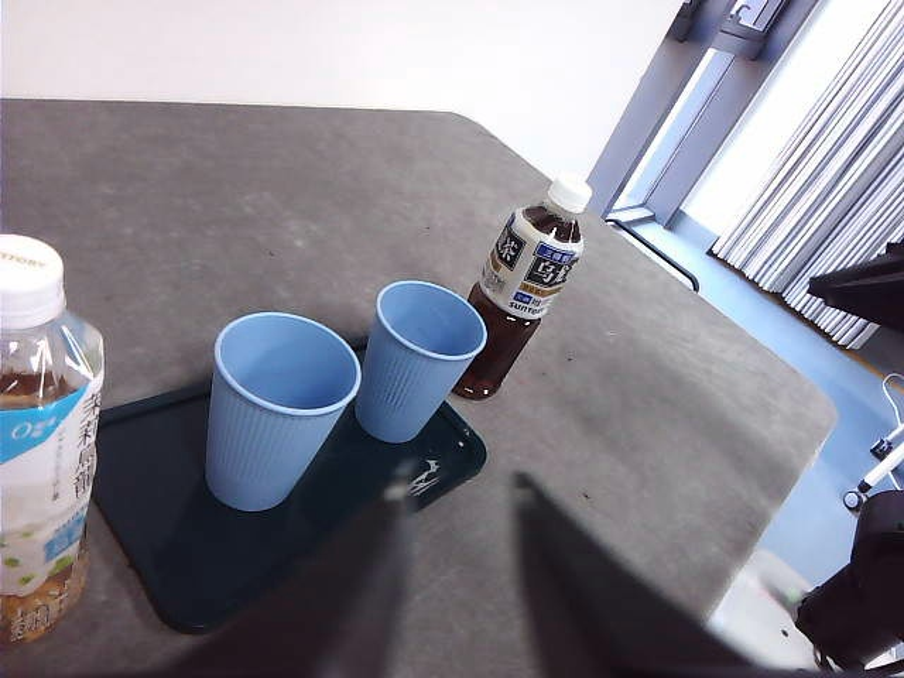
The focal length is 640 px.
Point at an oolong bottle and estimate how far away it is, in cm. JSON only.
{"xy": [526, 283], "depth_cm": 50.9}
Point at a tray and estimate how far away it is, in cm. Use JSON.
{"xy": [157, 567], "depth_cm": 36.5}
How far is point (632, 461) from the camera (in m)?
0.617
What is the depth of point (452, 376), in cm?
46.0
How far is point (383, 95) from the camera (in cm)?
103.2
